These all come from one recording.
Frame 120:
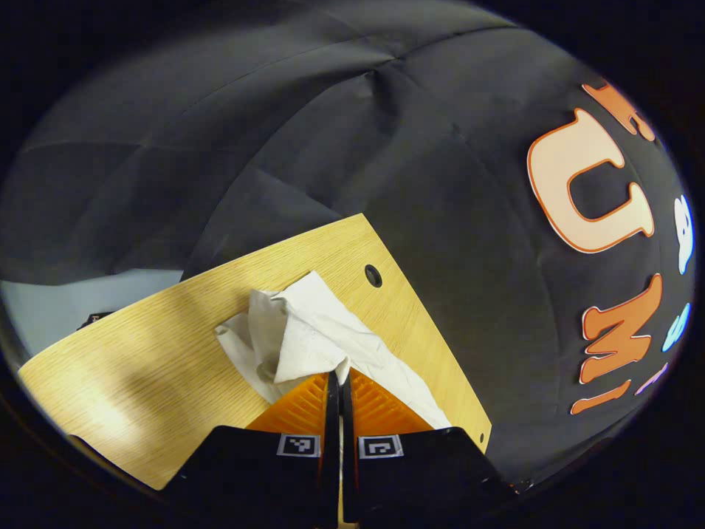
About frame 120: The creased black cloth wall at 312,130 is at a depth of 44.1 cm.
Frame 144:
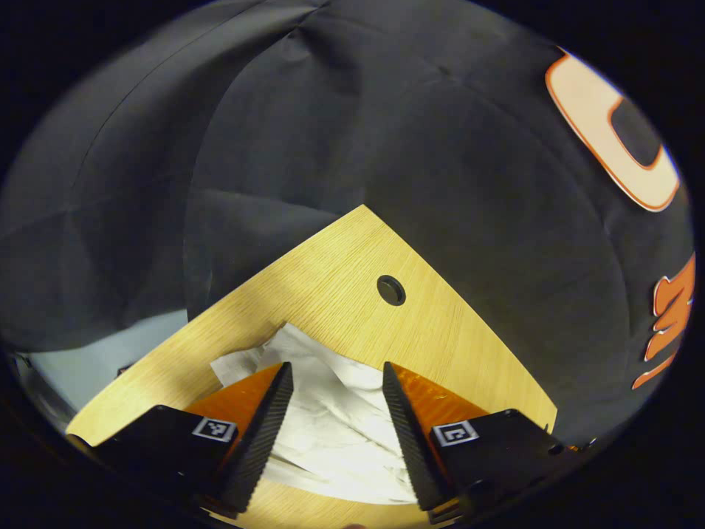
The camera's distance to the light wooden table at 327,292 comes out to 30.4 cm.
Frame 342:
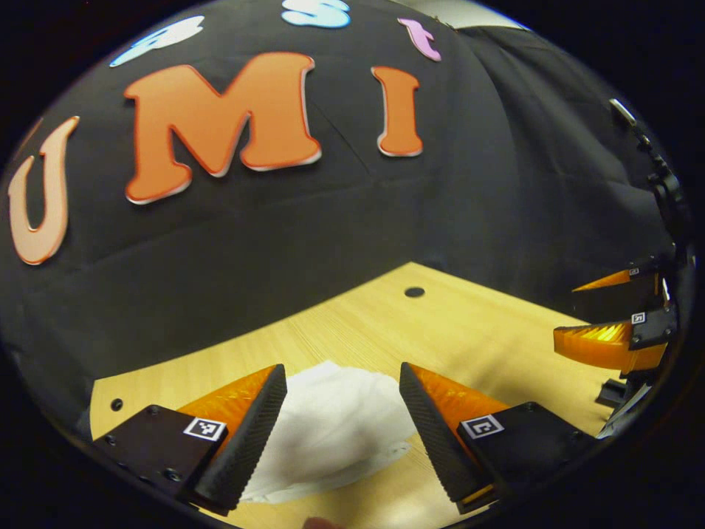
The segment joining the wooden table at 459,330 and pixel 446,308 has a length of 8.4 cm.
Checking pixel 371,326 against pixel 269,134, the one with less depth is pixel 269,134.
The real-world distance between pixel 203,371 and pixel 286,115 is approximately 62.5 cm.
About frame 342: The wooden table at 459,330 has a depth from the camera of 43.3 cm.
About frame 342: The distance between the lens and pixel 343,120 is 40.5 cm.
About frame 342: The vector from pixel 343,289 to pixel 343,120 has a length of 46.4 cm.
